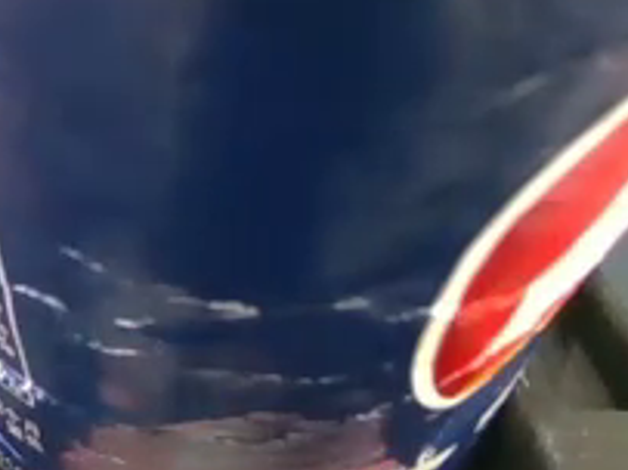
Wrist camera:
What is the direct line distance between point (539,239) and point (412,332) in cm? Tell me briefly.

roughly 0.9 centimeters

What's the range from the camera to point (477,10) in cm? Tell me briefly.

The camera is 3.8 centimeters from point (477,10).

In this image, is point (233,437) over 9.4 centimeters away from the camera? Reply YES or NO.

NO

